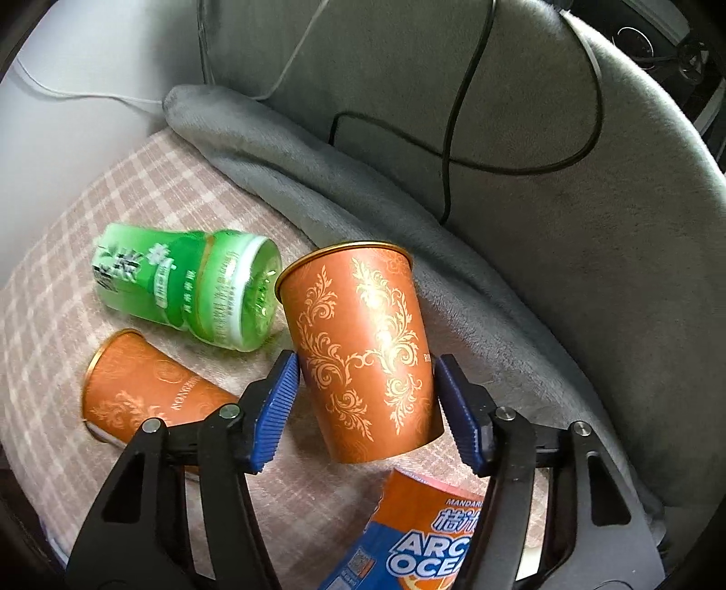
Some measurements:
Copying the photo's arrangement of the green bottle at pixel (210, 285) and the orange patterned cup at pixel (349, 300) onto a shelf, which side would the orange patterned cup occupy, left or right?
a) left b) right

b

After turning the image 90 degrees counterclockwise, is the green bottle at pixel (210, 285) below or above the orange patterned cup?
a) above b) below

b

